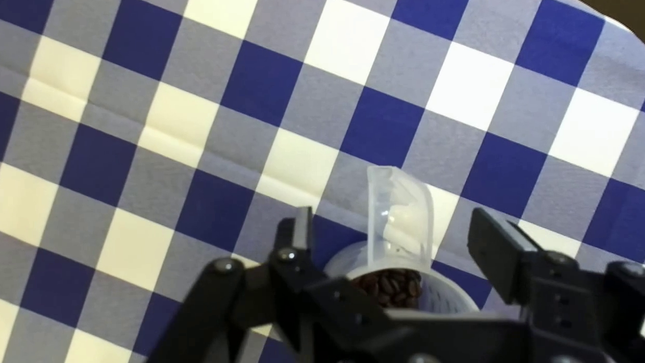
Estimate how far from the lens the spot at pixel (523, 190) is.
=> It's roughly 24.5 cm from the lens.
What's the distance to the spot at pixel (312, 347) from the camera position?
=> Looks like 10.1 cm.
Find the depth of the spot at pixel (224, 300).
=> Approximately 9.7 cm.
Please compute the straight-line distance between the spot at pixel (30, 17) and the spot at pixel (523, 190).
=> Estimated: 33.9 cm.
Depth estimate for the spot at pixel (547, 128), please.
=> The camera is 24.2 cm from the spot at pixel (547, 128).
